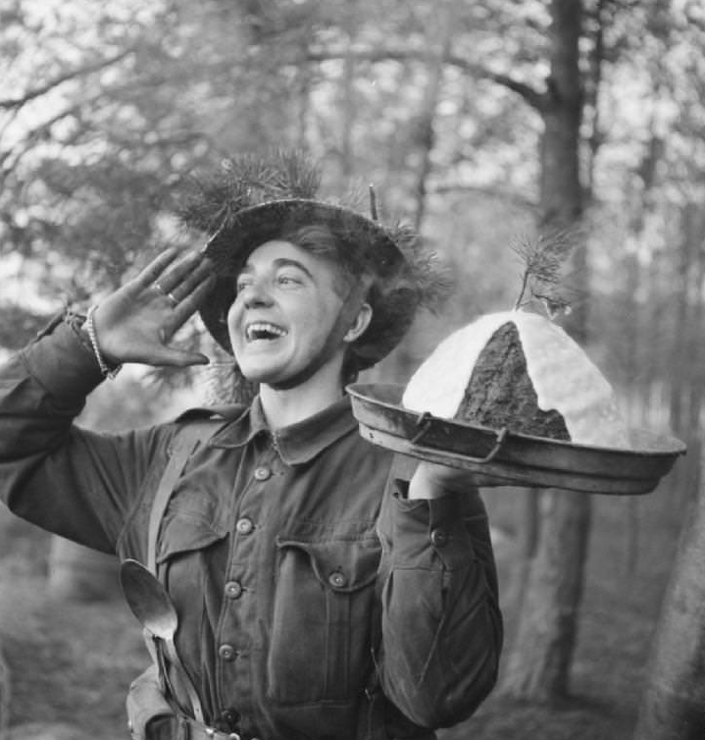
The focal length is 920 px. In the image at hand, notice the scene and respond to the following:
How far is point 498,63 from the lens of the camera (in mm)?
6097

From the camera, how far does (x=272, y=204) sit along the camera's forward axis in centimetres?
264

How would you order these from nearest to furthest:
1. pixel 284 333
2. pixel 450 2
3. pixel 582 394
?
pixel 582 394 < pixel 284 333 < pixel 450 2

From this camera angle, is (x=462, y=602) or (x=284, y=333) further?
(x=284, y=333)

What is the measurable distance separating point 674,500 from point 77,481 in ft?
38.7

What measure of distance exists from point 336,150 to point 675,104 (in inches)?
87.7

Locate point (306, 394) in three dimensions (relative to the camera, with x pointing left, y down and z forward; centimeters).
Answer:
(13, 7, 268)

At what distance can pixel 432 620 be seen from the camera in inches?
80.8

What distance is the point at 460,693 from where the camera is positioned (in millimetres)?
2112

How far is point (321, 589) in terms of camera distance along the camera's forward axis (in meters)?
2.34

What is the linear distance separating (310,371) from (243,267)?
0.39 m

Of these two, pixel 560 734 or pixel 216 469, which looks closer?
pixel 216 469

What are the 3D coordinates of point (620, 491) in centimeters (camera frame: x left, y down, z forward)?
(-52, 24, 178)

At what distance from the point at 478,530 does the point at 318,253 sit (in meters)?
0.93

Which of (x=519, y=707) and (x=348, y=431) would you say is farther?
(x=519, y=707)

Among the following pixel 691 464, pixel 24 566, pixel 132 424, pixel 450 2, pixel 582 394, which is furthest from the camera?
pixel 691 464

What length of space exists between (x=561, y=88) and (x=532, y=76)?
16.9 inches

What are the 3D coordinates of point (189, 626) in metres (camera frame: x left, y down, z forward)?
(0.43, 0.68, 2.45)

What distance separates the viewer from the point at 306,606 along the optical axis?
7.66 feet

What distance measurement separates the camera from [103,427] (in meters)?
7.30

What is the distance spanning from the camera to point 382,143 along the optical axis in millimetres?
6891

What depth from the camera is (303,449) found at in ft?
8.44

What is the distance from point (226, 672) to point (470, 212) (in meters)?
7.42
